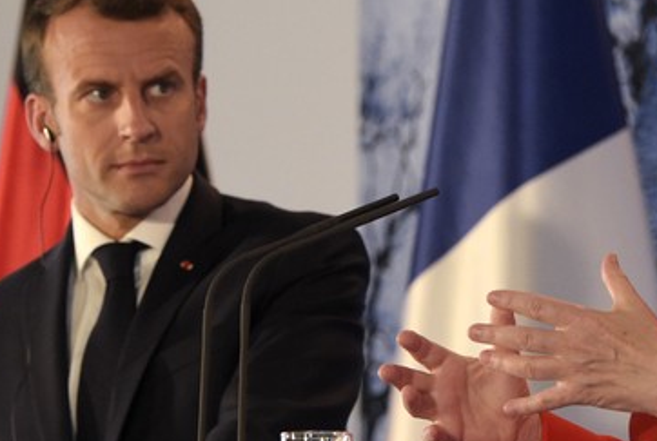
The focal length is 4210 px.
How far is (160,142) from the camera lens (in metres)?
6.00

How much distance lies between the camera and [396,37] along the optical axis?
9.11 metres

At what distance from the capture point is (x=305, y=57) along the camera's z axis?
9.53 metres

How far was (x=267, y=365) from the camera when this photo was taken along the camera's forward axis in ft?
18.0

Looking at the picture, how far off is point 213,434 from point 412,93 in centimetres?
393

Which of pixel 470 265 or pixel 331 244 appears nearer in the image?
pixel 331 244

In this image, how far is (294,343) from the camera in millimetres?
5554

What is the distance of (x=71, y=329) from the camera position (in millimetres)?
5898

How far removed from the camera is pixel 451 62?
7957mm

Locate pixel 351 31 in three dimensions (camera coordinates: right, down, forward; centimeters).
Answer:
(5, -42, 935)

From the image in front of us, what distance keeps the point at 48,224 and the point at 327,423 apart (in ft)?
11.4

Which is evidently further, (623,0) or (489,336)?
(623,0)

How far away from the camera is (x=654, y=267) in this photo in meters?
7.66

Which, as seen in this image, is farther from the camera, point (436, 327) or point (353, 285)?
point (436, 327)

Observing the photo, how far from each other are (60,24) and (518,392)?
2.10m

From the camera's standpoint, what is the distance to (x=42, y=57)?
20.6 ft

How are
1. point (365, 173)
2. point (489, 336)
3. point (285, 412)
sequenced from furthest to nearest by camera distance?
point (365, 173) → point (285, 412) → point (489, 336)

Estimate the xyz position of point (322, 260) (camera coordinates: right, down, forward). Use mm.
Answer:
(-9, 54, 5743)

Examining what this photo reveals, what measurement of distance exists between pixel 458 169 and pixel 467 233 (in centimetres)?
16

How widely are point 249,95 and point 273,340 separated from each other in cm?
417

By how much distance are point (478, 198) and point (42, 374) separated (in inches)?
84.6

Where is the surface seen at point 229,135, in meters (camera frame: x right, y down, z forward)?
(-0.23, -0.20, 9.75)

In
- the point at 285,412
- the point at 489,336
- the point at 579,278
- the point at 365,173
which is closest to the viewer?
the point at 489,336
